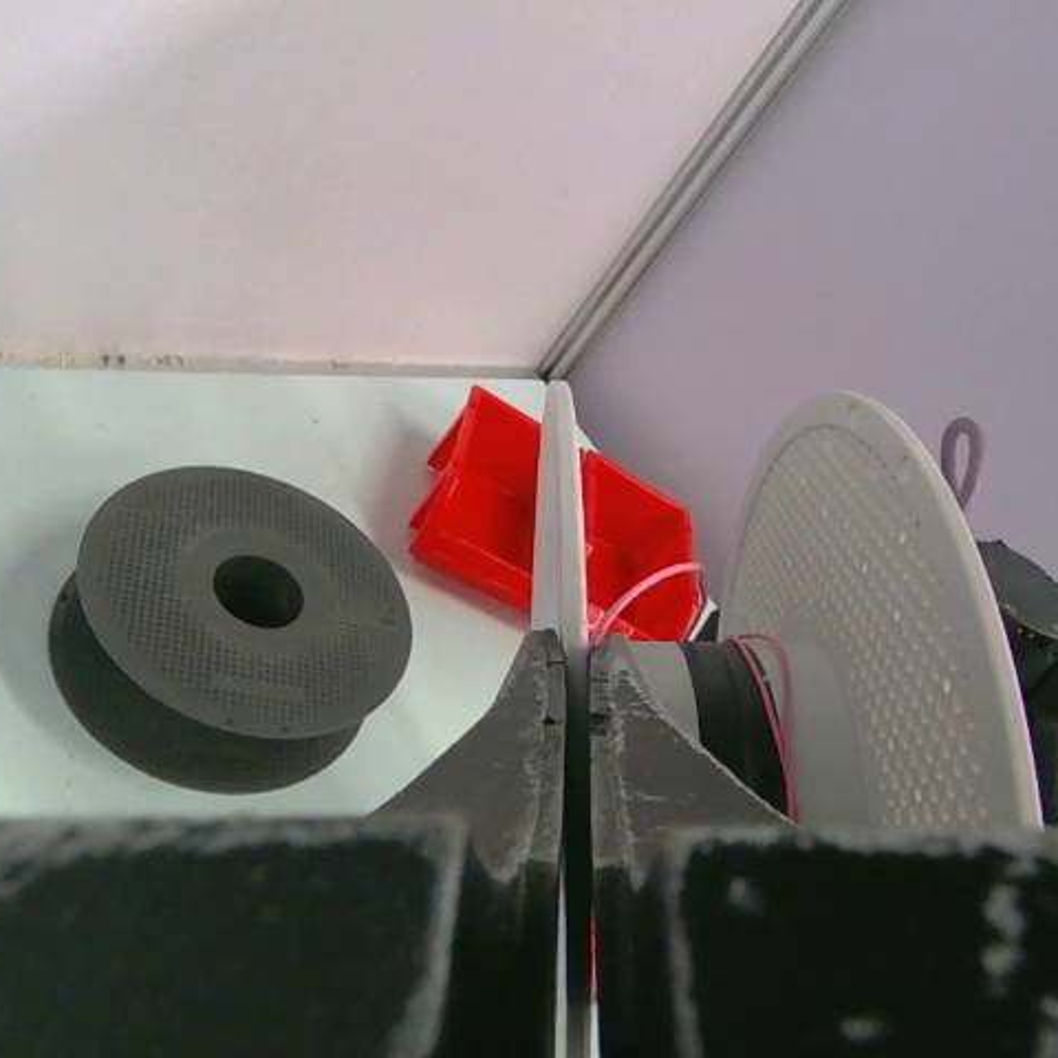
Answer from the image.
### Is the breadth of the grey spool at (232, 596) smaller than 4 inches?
No.

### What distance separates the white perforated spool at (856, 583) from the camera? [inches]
6.9 inches.

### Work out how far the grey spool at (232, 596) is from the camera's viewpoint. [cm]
57.2 centimeters.

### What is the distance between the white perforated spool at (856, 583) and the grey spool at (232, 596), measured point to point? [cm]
48.0 centimeters.

